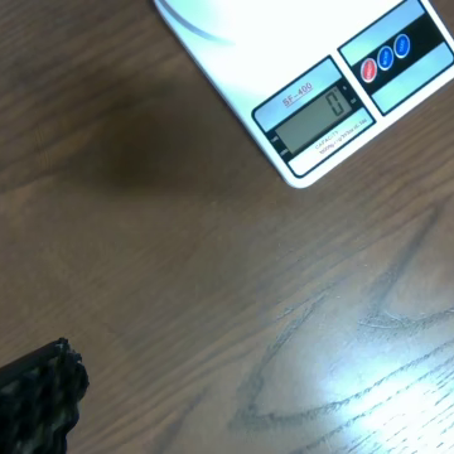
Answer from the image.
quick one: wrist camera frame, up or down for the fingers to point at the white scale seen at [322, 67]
Up

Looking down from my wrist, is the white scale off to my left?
No

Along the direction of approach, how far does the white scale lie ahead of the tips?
8.7 inches

